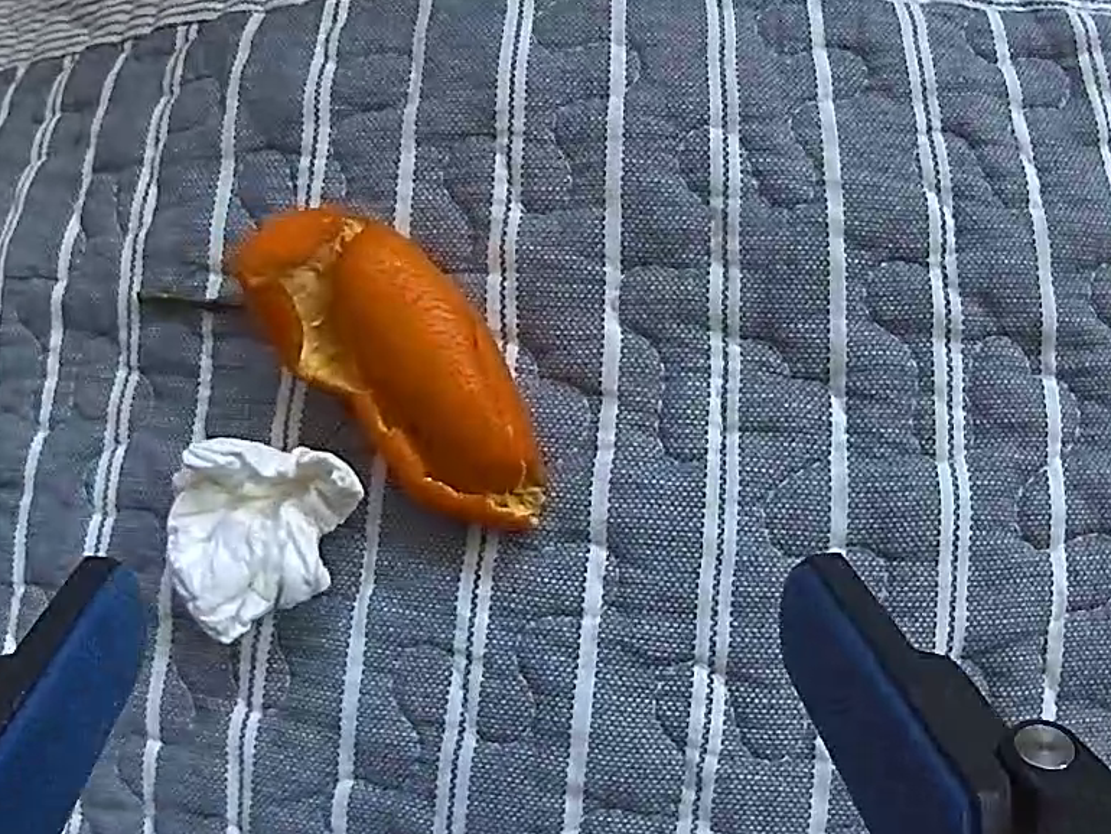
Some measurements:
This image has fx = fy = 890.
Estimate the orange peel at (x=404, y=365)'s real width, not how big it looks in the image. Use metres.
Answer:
Close to 0.030 metres.
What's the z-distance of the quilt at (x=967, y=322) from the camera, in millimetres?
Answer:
The depth is 145 millimetres.
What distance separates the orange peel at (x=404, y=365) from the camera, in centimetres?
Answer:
Close to 15.5 centimetres.
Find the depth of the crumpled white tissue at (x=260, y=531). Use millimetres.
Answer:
Maybe 153 millimetres.
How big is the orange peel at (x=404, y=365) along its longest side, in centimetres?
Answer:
7.1 centimetres.
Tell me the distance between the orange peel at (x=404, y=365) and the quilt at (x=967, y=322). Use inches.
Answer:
Straight line: 4.1 inches.
